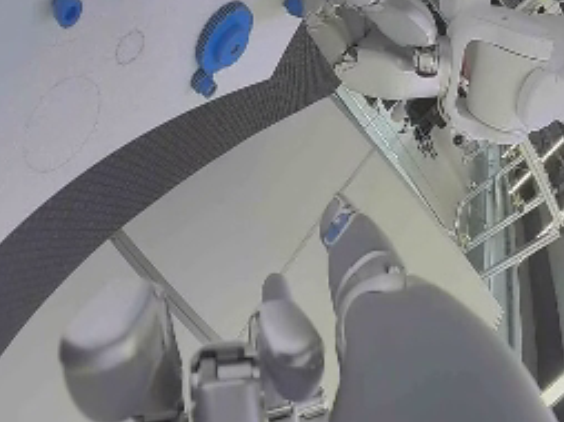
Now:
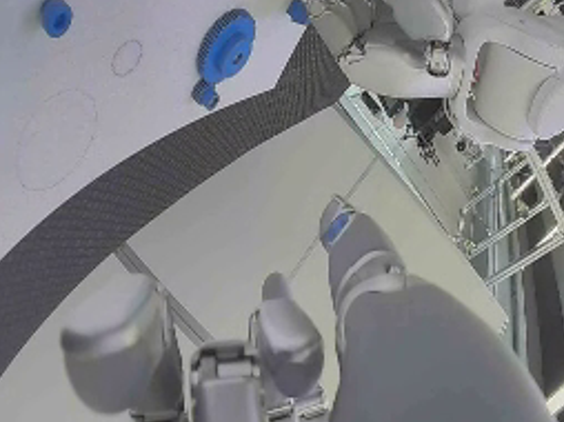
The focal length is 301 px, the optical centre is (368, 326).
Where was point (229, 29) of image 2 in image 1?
[227, 21]
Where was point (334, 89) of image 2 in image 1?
[327, 86]
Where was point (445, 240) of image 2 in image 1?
[441, 234]
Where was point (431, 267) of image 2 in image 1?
[426, 259]
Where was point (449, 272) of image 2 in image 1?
[447, 268]
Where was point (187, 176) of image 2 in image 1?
[185, 162]
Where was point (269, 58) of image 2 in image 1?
[266, 49]
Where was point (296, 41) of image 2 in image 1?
[292, 33]
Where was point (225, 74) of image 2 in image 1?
[223, 64]
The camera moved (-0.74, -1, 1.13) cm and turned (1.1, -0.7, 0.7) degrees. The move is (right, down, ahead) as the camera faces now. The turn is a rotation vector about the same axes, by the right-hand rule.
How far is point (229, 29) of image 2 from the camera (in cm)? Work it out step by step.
In image 1: (227, 21)
Lens distortion: too large to triangulate
Depth ≈ 18.8 cm
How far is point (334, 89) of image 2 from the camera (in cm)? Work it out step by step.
In image 1: (327, 86)
Lens distortion: too large to triangulate
Depth ≈ 63.2 cm
